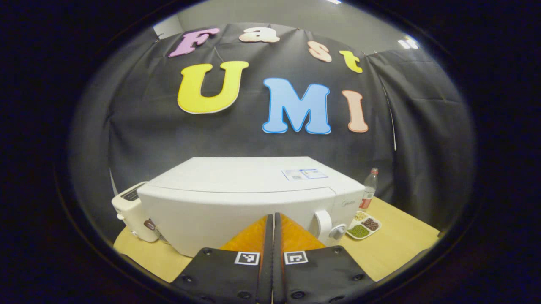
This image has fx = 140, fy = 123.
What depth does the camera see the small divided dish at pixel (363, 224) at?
Approx. 38.6 centimeters

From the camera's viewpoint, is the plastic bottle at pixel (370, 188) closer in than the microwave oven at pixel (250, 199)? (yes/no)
No

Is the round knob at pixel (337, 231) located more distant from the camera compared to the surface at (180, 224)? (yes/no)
Yes

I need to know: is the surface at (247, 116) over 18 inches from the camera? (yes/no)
Yes

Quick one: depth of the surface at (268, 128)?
Approx. 64.0 centimeters

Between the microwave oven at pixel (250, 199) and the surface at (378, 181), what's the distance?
Approx. 105.7 centimeters

